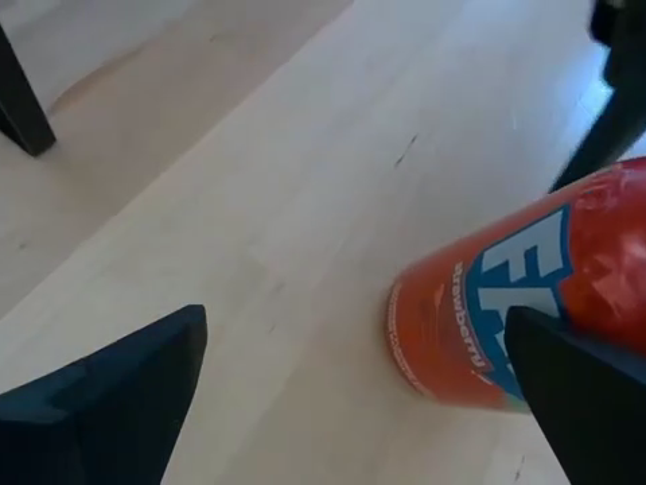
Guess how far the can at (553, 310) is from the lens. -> 10.1 cm
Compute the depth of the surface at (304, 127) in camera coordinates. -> 20.9 cm
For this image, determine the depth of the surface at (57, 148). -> 17.0 cm
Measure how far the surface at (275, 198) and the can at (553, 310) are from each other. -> 12.4 cm
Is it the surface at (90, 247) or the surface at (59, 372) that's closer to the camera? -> the surface at (59, 372)
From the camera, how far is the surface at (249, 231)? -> 18.6 cm
